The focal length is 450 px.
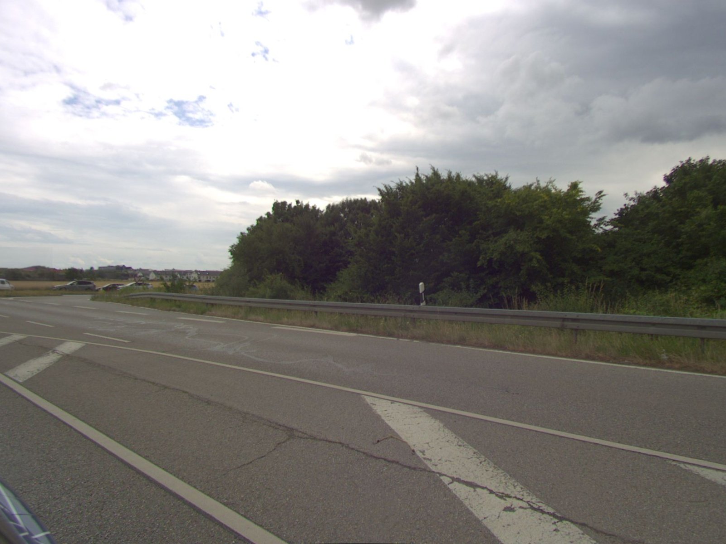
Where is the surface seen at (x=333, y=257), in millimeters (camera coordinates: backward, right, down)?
(-31726, -2054, -979)

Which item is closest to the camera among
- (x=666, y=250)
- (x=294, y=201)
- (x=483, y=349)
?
(x=483, y=349)

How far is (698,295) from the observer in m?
14.1

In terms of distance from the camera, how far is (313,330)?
41.9ft

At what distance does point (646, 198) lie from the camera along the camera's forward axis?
742 inches

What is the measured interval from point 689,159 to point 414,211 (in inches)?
497

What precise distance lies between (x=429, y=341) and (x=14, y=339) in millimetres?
10644

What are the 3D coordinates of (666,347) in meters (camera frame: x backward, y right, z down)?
(-7.65, 5.12, 1.24)

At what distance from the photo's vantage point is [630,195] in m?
21.5

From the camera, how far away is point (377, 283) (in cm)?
2085

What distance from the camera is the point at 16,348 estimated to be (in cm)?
1017

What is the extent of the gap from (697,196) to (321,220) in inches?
1140

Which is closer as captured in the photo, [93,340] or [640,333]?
[640,333]

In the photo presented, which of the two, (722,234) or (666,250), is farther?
(666,250)

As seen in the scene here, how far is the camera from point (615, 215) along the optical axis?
18602 millimetres

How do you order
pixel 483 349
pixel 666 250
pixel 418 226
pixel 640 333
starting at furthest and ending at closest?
1. pixel 418 226
2. pixel 666 250
3. pixel 483 349
4. pixel 640 333

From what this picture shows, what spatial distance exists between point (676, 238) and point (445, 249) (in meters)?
8.49

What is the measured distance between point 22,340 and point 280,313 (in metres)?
7.15

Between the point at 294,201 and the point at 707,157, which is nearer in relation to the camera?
the point at 707,157

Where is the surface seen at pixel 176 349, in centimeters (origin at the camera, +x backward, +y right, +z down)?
(-949, -391, 157)

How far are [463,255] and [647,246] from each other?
6.72 m

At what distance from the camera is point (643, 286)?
16406mm

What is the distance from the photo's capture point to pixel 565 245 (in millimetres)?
17810
